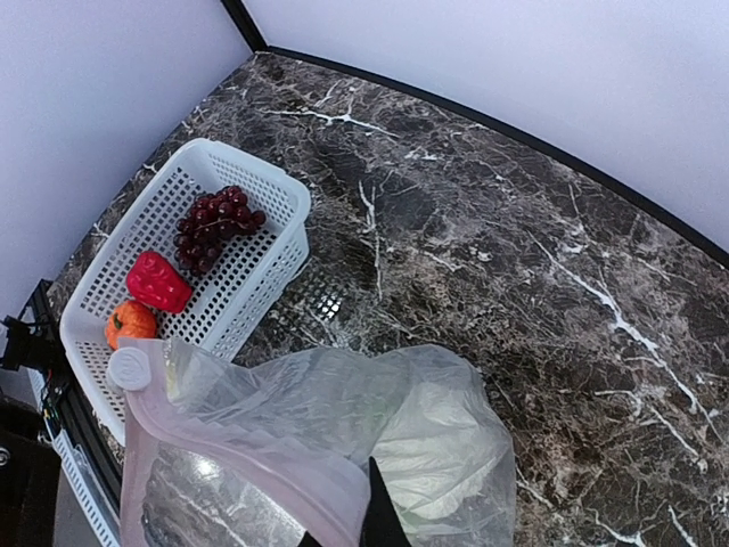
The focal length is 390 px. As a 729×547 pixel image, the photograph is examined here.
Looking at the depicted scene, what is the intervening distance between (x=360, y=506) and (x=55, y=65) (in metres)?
0.804

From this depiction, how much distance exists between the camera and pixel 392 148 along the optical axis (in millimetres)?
517

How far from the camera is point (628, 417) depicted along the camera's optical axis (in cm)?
30.7

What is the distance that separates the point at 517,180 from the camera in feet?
1.458

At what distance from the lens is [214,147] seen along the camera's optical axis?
1.571 feet

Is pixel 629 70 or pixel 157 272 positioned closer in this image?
pixel 629 70

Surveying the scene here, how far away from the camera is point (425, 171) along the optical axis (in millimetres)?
487

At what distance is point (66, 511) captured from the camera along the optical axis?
43.9 cm

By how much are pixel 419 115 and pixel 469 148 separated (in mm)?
97

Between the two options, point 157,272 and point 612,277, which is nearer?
point 612,277

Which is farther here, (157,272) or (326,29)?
(326,29)

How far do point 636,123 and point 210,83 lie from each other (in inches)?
31.79

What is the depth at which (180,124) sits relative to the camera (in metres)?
0.709

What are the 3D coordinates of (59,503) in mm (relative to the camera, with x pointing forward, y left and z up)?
(448, 495, -385)

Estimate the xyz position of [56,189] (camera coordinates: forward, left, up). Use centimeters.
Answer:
(61.4, 59.6, 16.9)

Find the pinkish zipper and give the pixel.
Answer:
(245, 440)

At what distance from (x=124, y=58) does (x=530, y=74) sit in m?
0.707

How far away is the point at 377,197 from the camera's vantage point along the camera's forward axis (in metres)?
0.492
